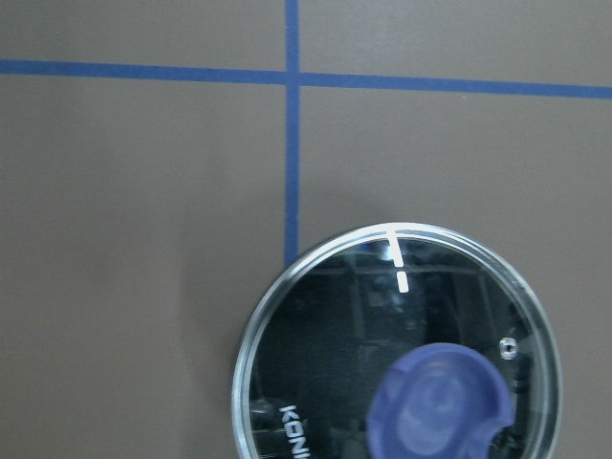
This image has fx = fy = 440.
how about the spot at [466, 218], is it farther than 22 cm from the camera
Options: Yes | No

Yes

depth of the spot at [356, 153]
Options: 83.1 cm | 52.0 cm | 32.6 cm

32.6 cm

Need to know the nearer one: the spot at [26, 125] or the spot at [562, 90].
Options: the spot at [26, 125] | the spot at [562, 90]

the spot at [26, 125]

Checking: how far is the spot at [570, 430] from my camera right now?
Options: 33.0 cm | 21.8 cm

33.0 cm

From the camera's point of view, is the spot at [568, 416] more than 16 cm away?
Options: No | Yes

Yes

